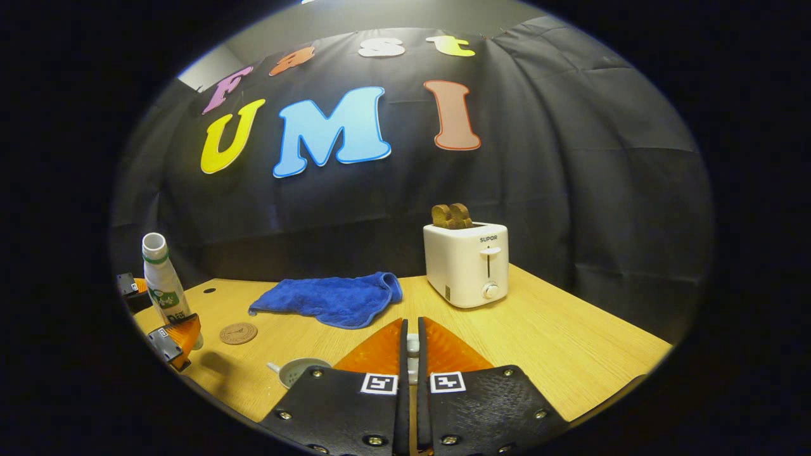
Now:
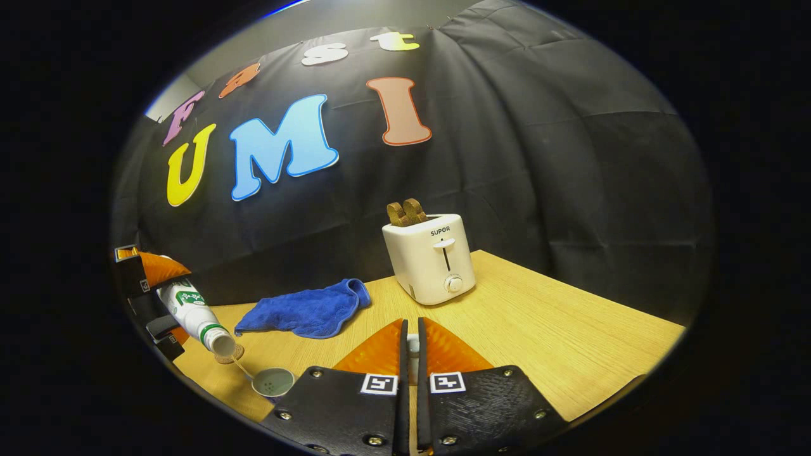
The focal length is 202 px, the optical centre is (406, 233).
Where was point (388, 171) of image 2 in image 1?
[434, 173]
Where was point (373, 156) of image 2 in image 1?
[423, 155]
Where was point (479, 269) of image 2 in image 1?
[510, 281]
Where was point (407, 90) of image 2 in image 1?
[462, 97]
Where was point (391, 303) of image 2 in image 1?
[421, 302]
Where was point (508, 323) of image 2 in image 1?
[537, 332]
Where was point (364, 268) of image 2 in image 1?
[398, 263]
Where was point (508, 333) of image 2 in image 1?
[537, 340]
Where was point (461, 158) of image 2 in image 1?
[506, 171]
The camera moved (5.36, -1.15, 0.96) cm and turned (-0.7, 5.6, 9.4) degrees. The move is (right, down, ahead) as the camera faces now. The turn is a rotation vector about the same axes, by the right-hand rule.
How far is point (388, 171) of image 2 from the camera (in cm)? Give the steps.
Match in image 1: (434, 173)
Lens distortion: too large to triangulate
Depth by eye ≈ 58.6 cm
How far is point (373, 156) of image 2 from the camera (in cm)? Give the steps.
Match in image 1: (423, 155)
Lens distortion: too large to triangulate
Depth by eye ≈ 56.7 cm
